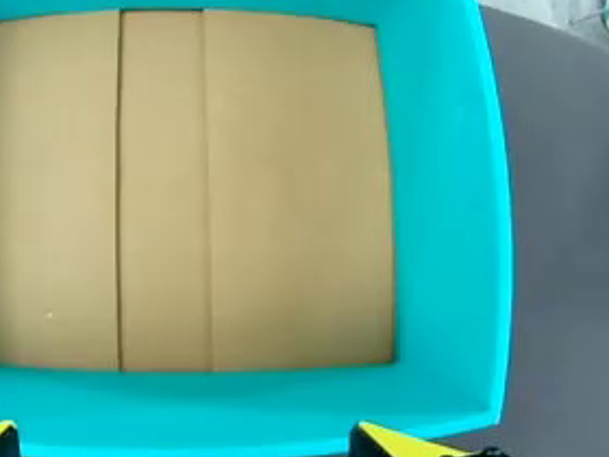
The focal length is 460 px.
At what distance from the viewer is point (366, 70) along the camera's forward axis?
369 millimetres

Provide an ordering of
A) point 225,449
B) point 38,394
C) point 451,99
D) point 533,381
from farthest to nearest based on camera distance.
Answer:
point 533,381, point 451,99, point 38,394, point 225,449

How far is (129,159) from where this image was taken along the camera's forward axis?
0.314m

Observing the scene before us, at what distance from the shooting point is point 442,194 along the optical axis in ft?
0.972

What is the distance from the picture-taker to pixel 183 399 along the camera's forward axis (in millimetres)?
257

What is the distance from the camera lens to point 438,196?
0.302 m

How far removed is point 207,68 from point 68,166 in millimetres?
129

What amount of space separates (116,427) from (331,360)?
183 mm

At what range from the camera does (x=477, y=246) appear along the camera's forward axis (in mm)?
258

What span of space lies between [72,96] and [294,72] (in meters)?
0.173

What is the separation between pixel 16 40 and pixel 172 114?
0.484ft

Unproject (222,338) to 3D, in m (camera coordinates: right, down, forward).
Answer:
(-0.058, 0.080, 0.325)

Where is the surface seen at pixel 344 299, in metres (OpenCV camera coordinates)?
(0.032, 0.053, 0.351)

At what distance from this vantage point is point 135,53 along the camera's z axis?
32.0cm

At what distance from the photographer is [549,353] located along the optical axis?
41.4cm

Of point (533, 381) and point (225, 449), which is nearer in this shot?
point (225, 449)

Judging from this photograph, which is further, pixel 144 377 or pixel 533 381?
pixel 533 381

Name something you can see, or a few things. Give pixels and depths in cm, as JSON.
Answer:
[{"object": "brown cardboard floor", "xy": [159, 192], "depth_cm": 31.9}]
